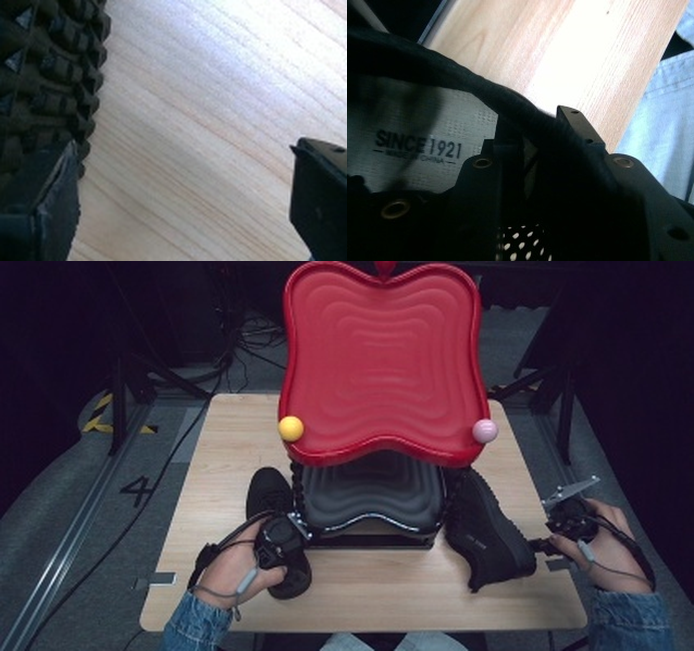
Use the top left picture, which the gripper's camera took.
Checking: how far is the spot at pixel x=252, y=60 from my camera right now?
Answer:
17.5 cm
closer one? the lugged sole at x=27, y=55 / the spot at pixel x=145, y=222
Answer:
the lugged sole at x=27, y=55
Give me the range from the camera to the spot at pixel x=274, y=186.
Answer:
17.4 cm
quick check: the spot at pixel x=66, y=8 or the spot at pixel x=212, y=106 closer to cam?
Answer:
the spot at pixel x=66, y=8
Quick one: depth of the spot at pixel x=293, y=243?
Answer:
17.5 cm
